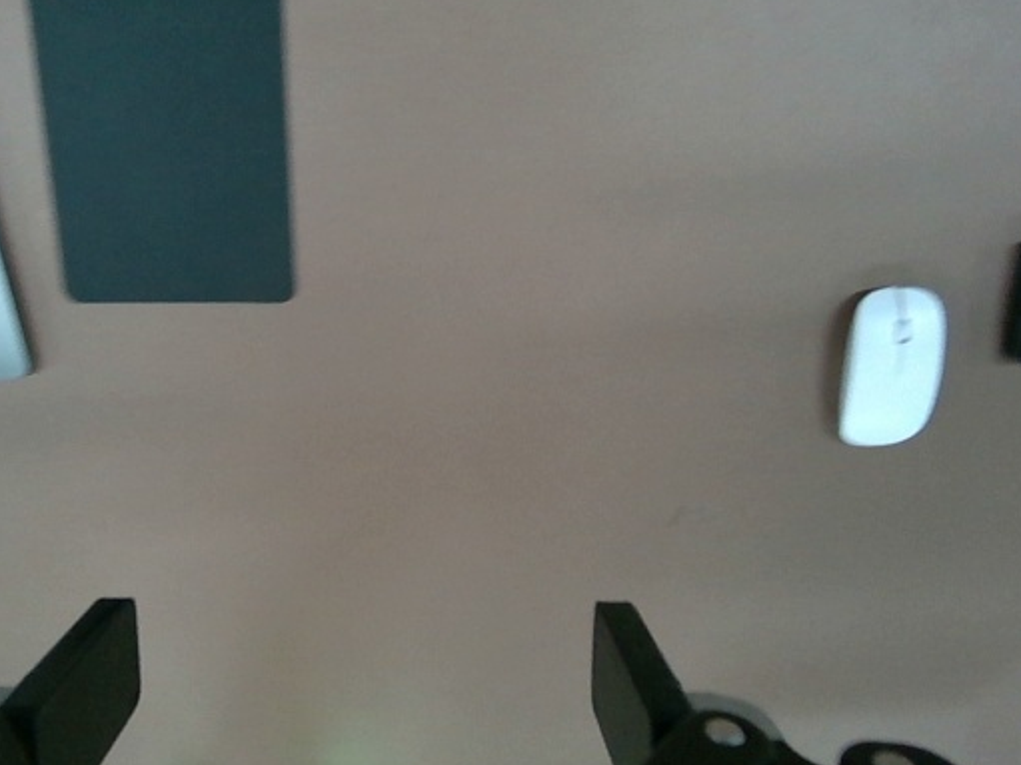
<question>What's the actual width across the white mouse?</question>
<answer>2.5 inches</answer>
<question>the depth at the white mouse?</question>
<answer>20.3 inches</answer>
<question>What's the span of the white mouse along its longest direction?</question>
<answer>4.3 inches</answer>
